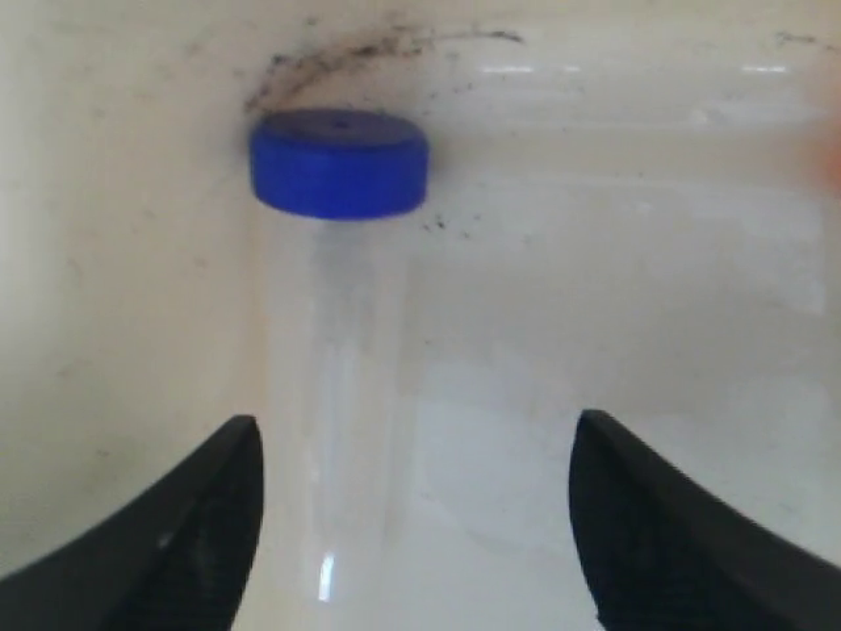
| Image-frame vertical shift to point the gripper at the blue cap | up |
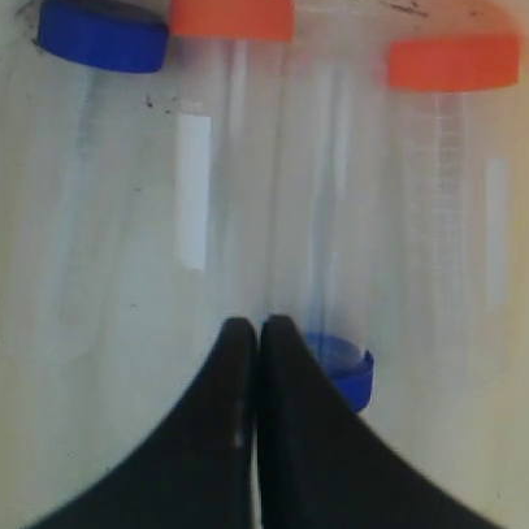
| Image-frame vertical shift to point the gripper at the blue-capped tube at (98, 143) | up |
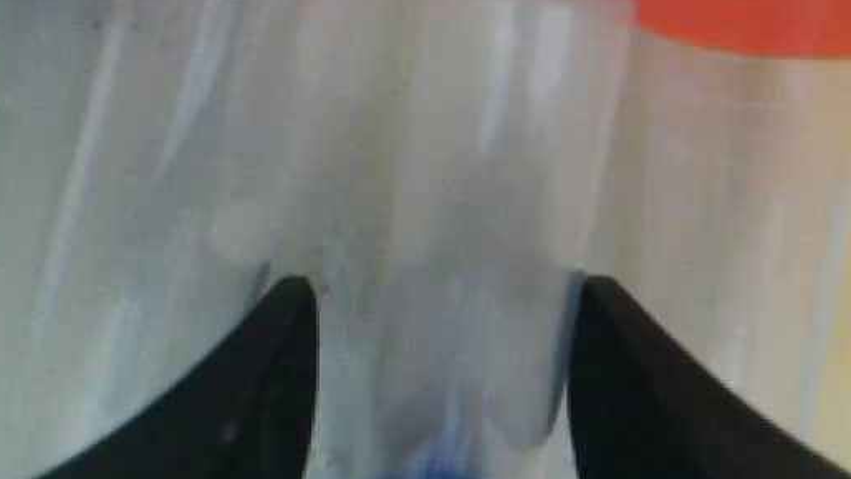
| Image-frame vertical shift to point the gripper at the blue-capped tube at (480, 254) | up |
